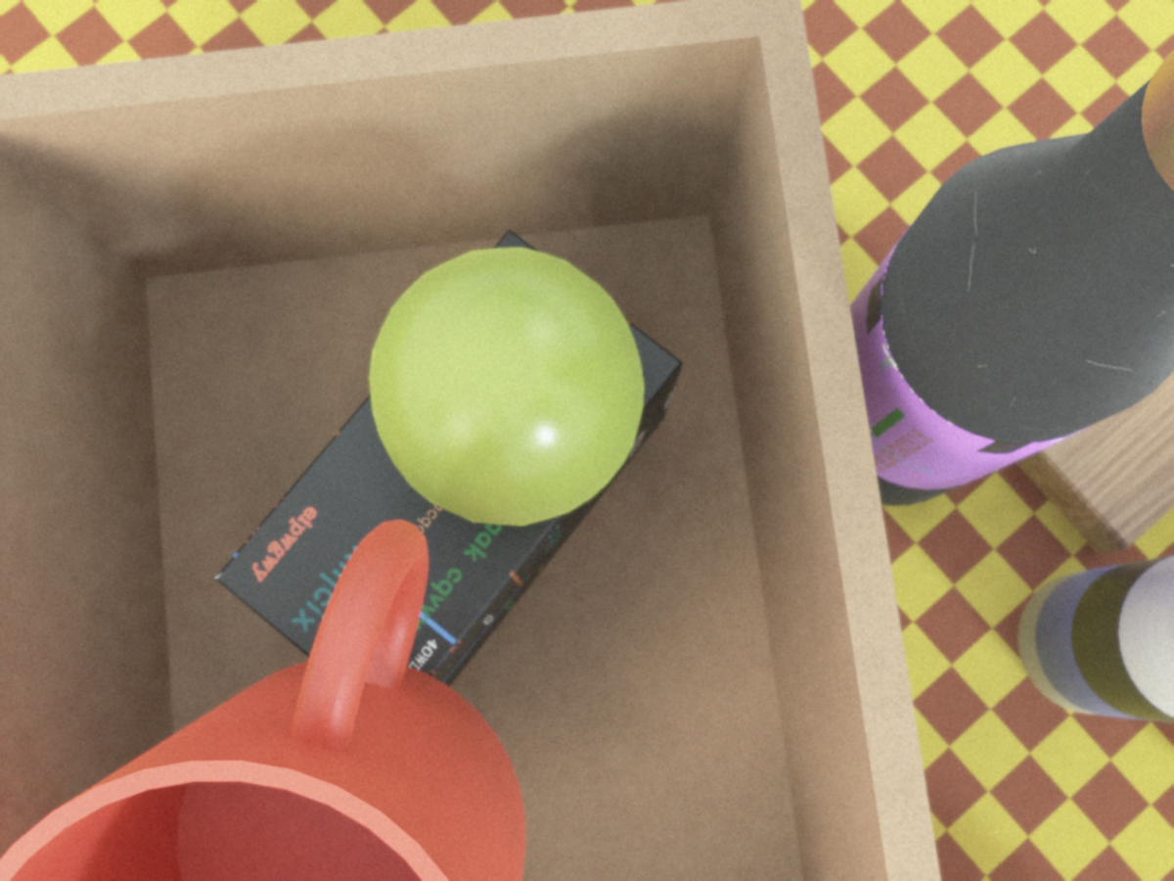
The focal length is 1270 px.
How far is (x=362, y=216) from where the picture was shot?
0.369m

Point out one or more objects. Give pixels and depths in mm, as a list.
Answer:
- mug (374, 775): 204 mm

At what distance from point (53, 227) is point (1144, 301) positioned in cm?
25.9

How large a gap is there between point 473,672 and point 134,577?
3.96 inches

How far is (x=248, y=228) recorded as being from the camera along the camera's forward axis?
0.367m

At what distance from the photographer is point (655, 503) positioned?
0.387m

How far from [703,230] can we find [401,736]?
0.218 meters

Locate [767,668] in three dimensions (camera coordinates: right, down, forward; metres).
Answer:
(0.054, 0.068, 0.379)

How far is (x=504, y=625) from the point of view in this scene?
381mm

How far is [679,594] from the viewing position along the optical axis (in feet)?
1.255

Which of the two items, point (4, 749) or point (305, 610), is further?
point (305, 610)

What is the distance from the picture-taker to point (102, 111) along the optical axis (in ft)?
0.937

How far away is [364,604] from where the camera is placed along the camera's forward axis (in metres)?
0.209

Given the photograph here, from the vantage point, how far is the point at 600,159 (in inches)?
13.67

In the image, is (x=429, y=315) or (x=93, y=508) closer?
(x=429, y=315)

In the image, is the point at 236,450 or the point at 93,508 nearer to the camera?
the point at 93,508

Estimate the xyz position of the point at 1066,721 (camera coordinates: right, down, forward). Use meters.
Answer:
(0.144, 0.084, 0.379)

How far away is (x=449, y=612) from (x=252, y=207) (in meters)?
0.130
